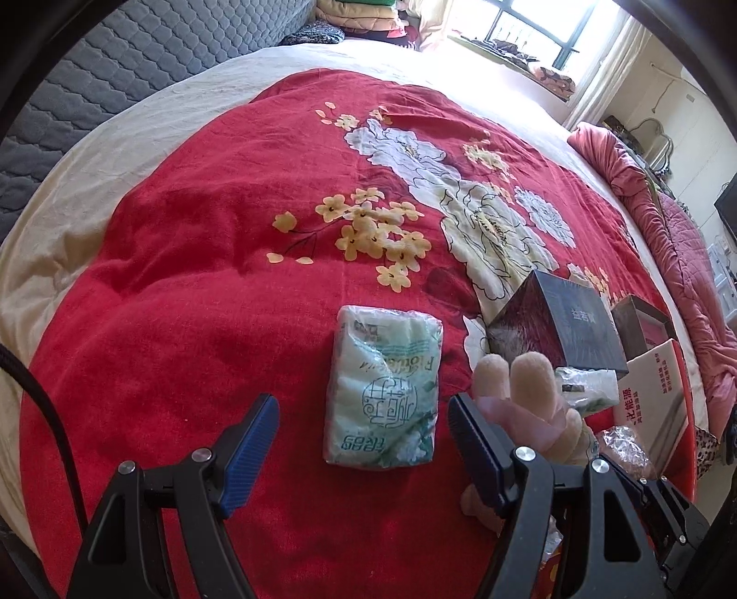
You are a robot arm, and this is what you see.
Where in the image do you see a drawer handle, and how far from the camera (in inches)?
Not in frame.
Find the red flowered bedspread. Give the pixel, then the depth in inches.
(184,323), 5.0 in
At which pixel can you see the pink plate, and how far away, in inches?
No pink plate in view.
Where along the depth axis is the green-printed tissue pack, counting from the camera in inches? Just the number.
4.8
